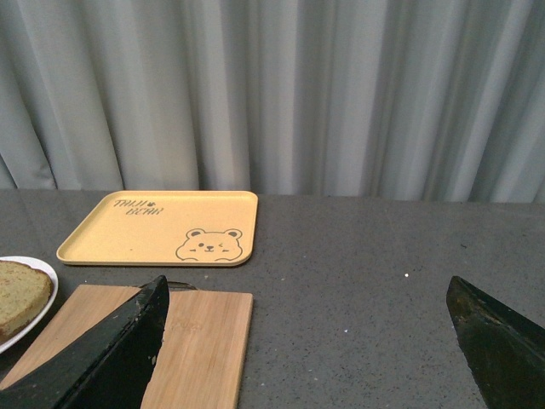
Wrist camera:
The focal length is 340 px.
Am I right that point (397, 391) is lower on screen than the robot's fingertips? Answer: Yes.
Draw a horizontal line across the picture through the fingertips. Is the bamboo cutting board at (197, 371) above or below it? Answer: The bamboo cutting board at (197, 371) appears below the fingertips in the picture.
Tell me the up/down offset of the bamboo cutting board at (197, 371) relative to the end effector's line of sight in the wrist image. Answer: About 25.3 cm down.
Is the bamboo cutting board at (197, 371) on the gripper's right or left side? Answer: Left.
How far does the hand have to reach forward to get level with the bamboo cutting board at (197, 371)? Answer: I'd say 14.3 cm.
